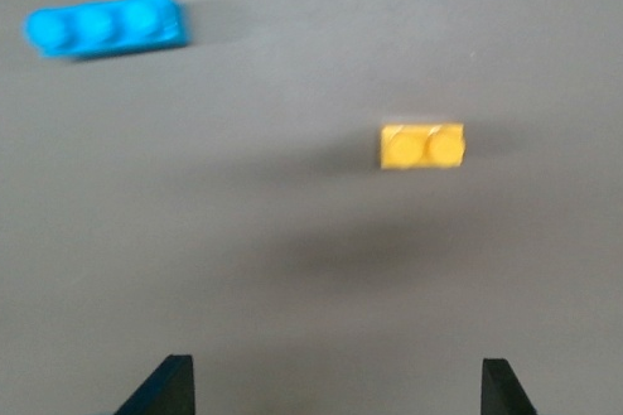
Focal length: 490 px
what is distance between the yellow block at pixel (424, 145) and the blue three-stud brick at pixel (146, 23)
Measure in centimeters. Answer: ~21.4 cm
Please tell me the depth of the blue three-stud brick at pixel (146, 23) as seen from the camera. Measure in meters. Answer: The camera is 0.332 m from the blue three-stud brick at pixel (146, 23).
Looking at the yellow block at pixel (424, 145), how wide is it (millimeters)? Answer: 33 mm, roughly.
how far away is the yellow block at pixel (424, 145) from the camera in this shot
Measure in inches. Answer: It's 14.7 in away.
